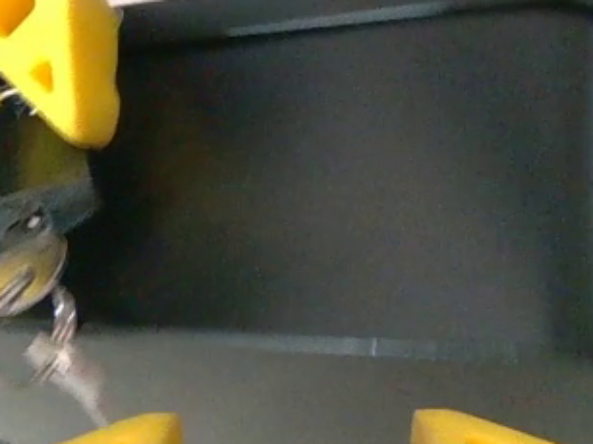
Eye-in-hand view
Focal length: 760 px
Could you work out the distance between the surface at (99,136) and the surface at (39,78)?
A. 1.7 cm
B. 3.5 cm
A

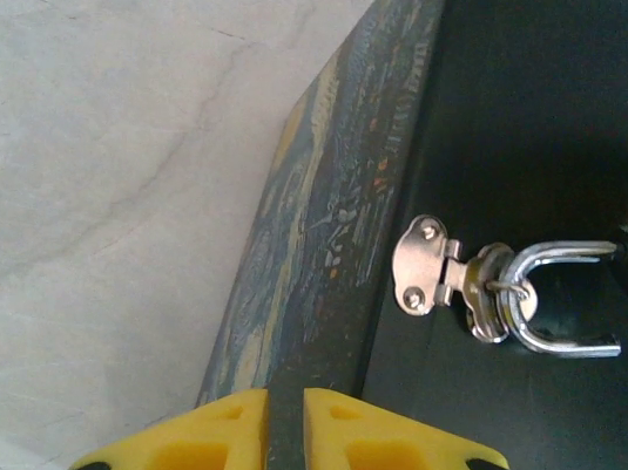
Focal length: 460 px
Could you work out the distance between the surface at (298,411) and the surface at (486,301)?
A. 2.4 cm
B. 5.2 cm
B

